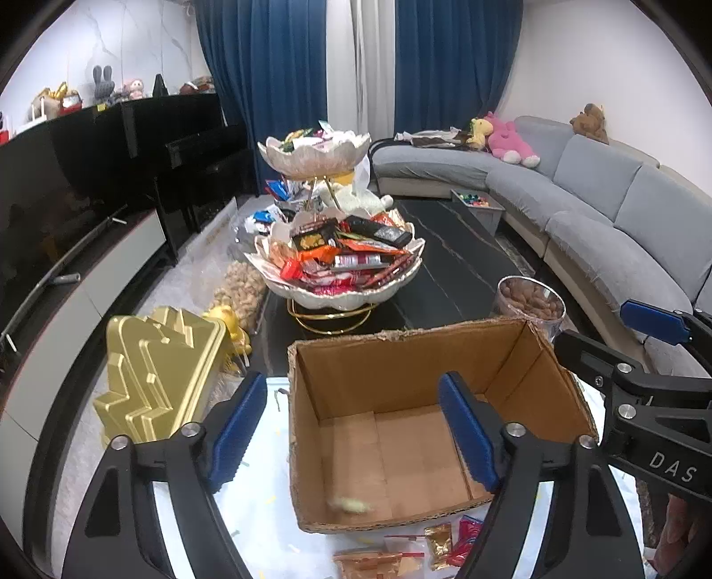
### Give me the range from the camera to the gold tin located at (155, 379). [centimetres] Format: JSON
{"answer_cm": 20.2}

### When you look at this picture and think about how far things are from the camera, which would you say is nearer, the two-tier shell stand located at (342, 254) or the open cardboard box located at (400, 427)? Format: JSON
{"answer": "open cardboard box"}

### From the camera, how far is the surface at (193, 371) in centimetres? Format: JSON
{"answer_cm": 24.8}

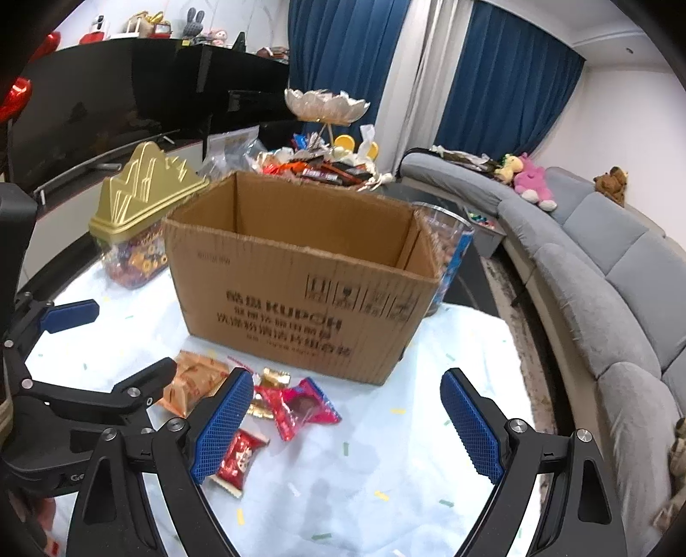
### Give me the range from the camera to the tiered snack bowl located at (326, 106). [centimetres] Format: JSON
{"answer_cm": 43.3}

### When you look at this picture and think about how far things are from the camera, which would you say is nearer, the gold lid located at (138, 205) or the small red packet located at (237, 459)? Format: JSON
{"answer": "small red packet"}

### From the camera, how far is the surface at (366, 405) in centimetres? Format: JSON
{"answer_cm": 25.4}

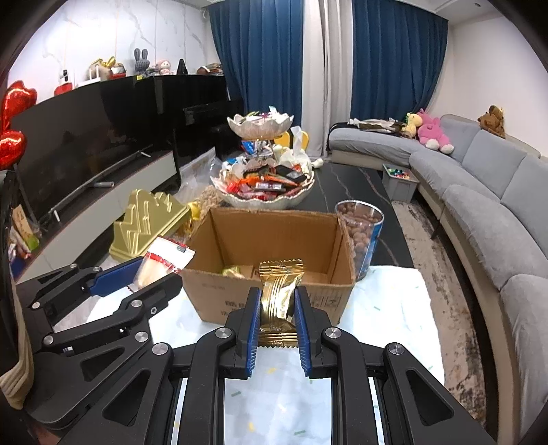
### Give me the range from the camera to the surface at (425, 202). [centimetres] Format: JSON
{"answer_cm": 147.4}

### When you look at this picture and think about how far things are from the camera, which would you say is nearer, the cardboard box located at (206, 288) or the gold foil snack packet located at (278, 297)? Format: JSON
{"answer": "gold foil snack packet"}

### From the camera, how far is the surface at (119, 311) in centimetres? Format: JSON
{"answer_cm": 8.7}

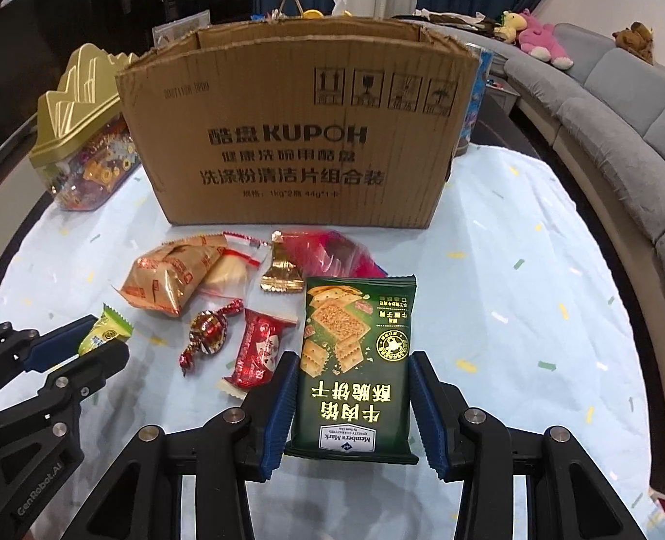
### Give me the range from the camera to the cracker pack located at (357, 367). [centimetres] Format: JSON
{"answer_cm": 11.4}

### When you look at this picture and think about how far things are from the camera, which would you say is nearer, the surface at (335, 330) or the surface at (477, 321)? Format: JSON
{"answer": "surface at (335, 330)"}

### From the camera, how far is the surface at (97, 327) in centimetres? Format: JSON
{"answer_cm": 12.9}

